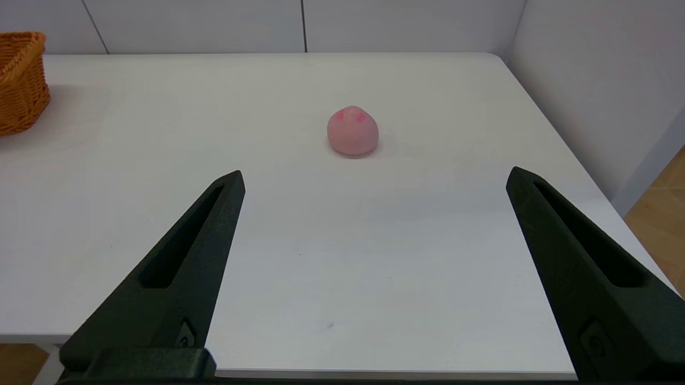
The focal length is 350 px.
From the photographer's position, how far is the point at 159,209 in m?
0.383

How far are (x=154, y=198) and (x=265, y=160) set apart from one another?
0.137 meters

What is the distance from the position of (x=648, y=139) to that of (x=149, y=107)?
66.8 cm

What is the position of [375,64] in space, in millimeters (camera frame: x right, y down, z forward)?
(61, -242, 654)

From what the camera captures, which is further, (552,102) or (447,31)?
(447,31)

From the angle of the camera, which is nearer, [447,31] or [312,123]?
[312,123]

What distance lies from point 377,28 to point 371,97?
19.5cm

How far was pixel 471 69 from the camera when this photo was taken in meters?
0.631

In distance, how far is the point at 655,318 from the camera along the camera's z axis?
0.068 meters

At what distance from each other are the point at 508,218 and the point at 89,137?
1.849ft

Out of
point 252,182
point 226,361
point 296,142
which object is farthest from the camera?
point 296,142

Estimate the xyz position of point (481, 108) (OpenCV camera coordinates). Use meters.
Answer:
(0.213, -0.129, 0.531)

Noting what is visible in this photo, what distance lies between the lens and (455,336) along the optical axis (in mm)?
274

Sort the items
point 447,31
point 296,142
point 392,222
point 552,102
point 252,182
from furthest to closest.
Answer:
point 447,31 → point 552,102 → point 296,142 → point 252,182 → point 392,222

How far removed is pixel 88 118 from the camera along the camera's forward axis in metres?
0.529

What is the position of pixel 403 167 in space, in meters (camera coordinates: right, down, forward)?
(0.074, -0.031, 0.432)

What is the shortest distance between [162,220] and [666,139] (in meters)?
0.532

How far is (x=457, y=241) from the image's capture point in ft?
1.132

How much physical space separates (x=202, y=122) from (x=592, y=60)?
0.550 m

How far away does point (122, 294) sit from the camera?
74 millimetres

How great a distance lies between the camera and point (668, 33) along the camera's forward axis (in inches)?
13.65

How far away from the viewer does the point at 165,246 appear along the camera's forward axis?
0.283 ft

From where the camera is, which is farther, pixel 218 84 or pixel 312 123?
pixel 218 84
